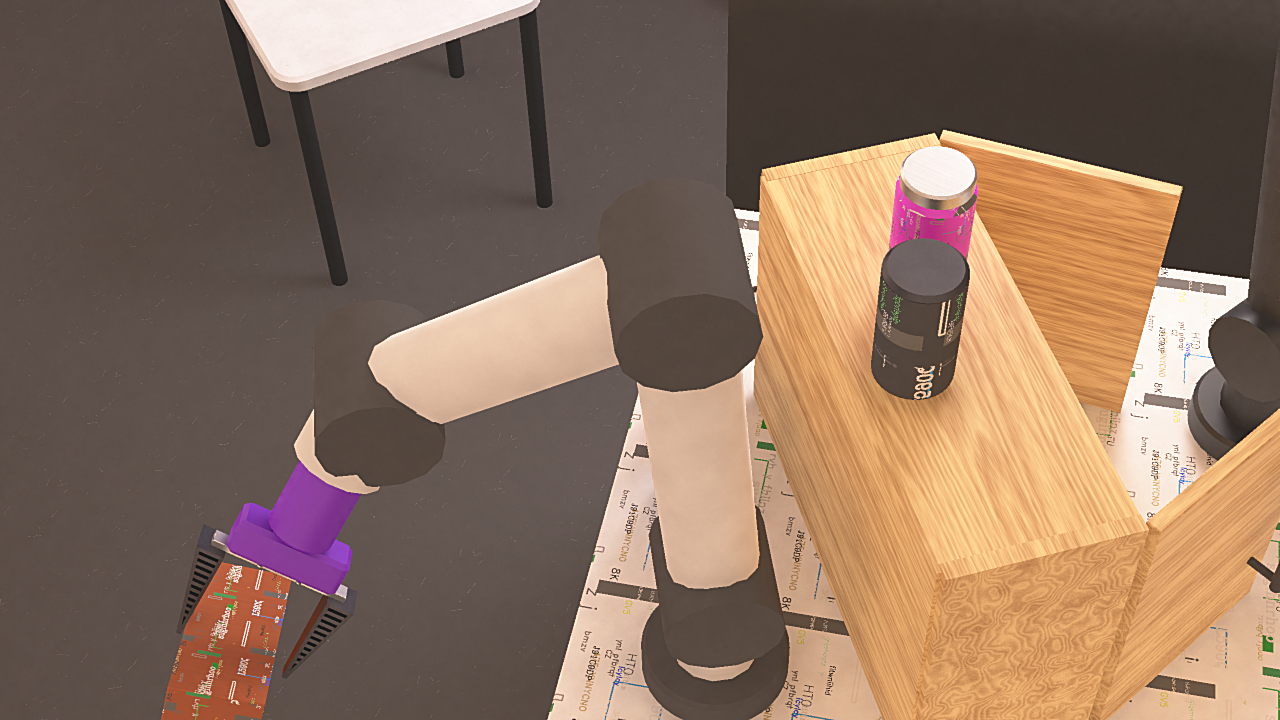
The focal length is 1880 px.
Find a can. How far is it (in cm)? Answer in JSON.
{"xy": [919, 318], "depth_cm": 139.5}
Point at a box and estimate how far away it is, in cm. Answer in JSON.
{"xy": [228, 647], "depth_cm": 152.5}
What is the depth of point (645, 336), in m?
1.235
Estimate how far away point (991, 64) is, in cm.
215.3
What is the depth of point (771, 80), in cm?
224.3
